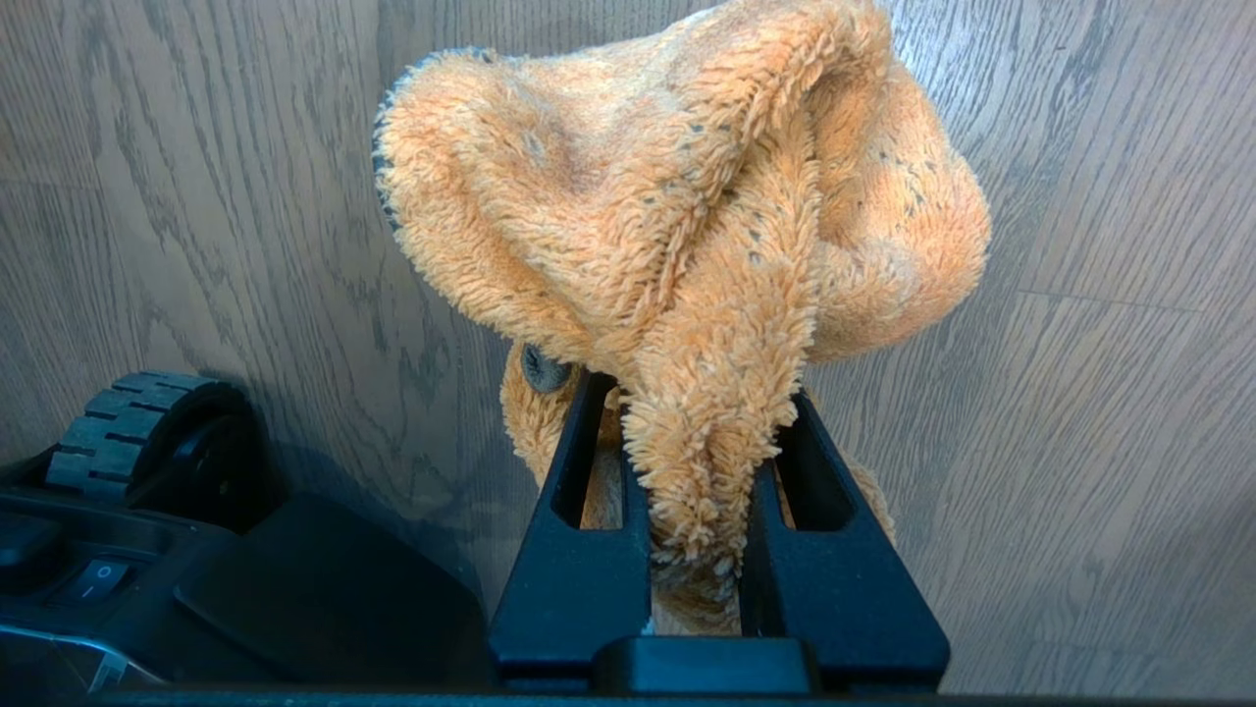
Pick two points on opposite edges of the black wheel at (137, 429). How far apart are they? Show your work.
Real size ≈ 6.2 cm
Endpoints: (110, 389), (163, 467)
Apparent size = √((163 - 110)² + (467 - 389)²) = 94 px
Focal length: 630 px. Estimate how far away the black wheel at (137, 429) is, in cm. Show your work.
Distance = focal length × real size / apparent size = 630 × 6.2 / 94 = 41.6 cm
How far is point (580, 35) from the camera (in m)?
0.359
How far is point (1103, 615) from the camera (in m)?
0.532
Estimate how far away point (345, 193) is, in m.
0.409
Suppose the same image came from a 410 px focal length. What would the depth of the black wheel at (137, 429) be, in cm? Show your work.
Distance = focal length × real size / apparent size = 410 × 6.2 / 94 = 27.0 cm
